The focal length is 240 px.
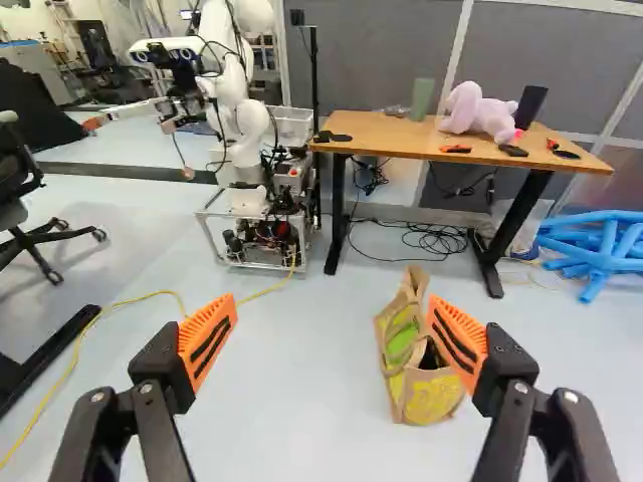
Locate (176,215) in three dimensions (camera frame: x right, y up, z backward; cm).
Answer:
(-115.4, 27.2, -178.5)

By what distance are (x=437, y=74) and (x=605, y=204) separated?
1.300 m

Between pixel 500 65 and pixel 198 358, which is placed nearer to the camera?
pixel 198 358

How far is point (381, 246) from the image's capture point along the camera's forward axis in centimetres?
152.6

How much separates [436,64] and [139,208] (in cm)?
220.0

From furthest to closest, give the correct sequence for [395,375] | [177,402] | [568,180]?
1. [568,180]
2. [395,375]
3. [177,402]

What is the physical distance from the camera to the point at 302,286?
1287 millimetres

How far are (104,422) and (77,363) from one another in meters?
1.367

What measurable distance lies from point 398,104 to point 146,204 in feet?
6.477

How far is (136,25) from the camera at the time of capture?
178.94 inches

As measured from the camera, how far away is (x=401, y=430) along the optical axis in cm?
81.8

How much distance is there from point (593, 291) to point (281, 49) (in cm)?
196.8

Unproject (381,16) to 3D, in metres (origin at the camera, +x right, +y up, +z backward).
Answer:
(0.219, 1.022, -1.018)

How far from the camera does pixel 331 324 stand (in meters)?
1.122

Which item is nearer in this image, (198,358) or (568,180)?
(198,358)

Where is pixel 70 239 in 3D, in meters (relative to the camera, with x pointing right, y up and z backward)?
(-1.757, 0.084, -1.577)

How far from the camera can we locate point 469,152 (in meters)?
0.829

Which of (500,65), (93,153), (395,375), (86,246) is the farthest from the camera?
(93,153)

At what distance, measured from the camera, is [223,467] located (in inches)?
29.20

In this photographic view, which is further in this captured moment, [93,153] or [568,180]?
[93,153]

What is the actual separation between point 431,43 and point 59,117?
4.259 m

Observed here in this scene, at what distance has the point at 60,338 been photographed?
1013mm

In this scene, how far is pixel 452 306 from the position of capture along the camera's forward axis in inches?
6.17
